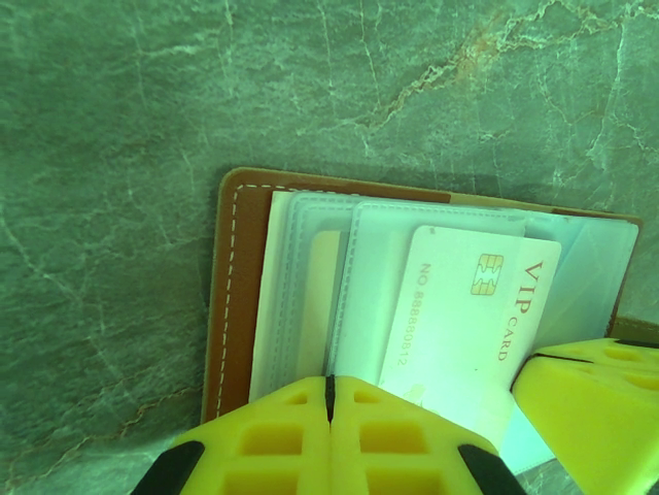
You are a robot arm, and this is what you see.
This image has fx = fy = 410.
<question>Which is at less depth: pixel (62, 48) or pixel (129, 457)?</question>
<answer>Pixel (62, 48), it seems.</answer>
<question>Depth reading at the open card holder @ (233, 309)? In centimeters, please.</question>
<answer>Around 8.4 centimetres.</answer>
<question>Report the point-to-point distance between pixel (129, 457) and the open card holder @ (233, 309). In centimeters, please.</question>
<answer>Just about 4.0 centimetres.</answer>
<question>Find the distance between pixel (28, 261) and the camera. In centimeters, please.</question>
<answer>Approximately 6.9 centimetres.</answer>
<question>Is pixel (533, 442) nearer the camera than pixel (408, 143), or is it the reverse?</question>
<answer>Pixel (408, 143) is the nearer one.</answer>
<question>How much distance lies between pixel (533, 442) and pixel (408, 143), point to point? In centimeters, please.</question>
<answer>Somewhere around 11.8 centimetres.</answer>
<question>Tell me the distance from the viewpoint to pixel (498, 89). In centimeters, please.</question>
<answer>Depth: 10.8 centimetres.</answer>
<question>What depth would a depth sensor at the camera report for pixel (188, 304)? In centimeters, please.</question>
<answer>Pixel (188, 304) sits about 8.4 centimetres away.</answer>
